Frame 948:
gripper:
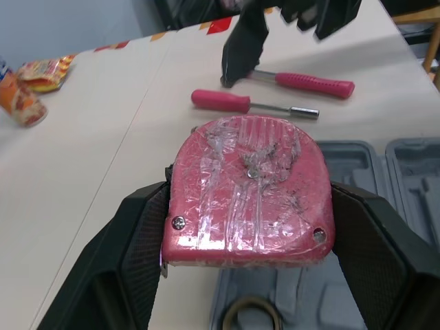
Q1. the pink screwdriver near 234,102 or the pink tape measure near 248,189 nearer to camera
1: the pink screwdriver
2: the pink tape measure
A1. 2

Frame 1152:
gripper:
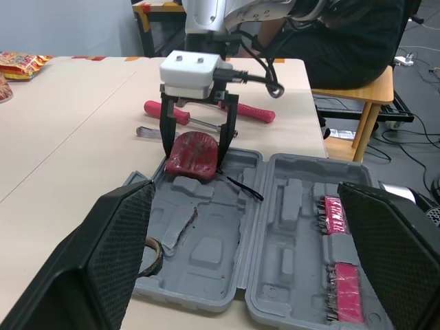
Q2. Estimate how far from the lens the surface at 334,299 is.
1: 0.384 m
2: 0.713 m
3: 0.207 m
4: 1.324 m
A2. 3

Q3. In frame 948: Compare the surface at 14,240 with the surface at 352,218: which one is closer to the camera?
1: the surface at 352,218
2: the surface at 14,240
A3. 1

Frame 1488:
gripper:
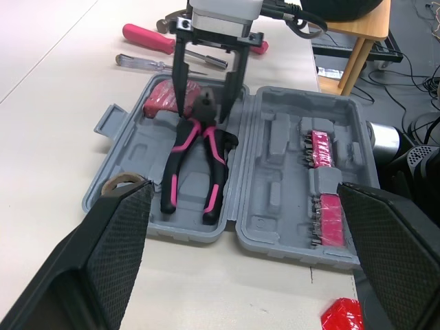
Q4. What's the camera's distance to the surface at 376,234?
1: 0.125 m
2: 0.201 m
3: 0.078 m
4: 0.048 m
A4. 3

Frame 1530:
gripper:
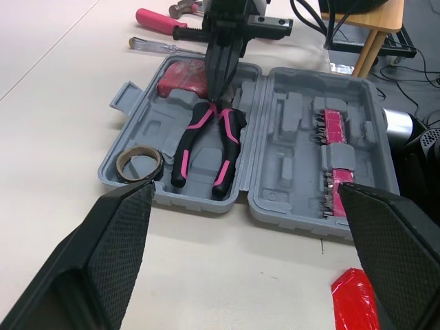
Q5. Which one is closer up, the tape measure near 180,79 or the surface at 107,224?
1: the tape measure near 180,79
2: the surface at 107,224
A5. 2

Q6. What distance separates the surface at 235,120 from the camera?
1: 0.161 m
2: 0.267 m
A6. 2

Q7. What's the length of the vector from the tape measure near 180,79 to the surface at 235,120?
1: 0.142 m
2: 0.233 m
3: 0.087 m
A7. 3

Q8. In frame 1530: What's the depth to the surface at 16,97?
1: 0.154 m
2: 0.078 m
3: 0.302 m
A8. 3

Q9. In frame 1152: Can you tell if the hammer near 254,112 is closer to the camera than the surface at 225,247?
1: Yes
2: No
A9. 2

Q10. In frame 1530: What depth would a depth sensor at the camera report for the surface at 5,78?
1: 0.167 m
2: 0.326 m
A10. 2

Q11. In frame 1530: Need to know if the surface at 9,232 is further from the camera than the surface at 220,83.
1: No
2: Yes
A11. 1

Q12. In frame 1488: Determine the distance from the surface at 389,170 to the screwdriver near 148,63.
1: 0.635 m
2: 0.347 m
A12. 2

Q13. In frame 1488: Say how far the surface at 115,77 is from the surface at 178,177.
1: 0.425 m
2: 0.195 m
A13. 2

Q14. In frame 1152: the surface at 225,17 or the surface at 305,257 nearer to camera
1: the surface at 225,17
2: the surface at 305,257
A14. 2

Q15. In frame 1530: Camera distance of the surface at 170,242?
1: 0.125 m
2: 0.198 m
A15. 2

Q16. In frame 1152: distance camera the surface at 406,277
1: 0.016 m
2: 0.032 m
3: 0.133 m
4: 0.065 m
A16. 4

